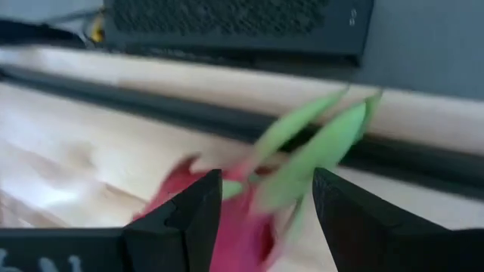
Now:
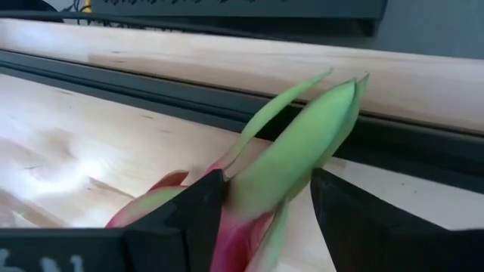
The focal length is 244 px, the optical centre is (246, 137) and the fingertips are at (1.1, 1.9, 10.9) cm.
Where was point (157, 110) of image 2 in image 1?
[177, 125]
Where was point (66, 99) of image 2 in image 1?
[92, 115]
